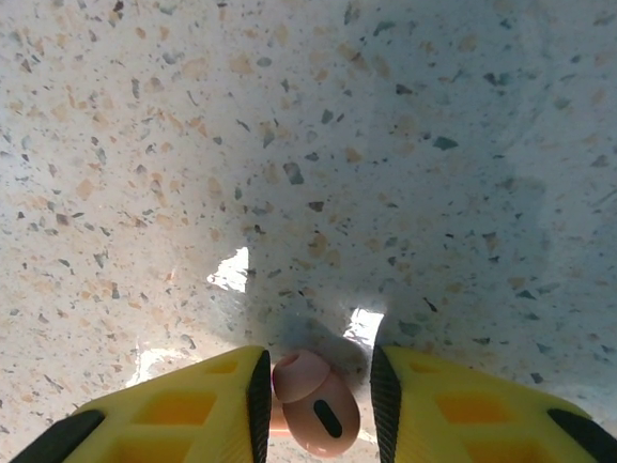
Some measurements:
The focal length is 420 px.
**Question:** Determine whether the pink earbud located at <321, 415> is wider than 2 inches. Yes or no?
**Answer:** no

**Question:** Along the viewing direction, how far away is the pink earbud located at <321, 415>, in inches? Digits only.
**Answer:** 3.2

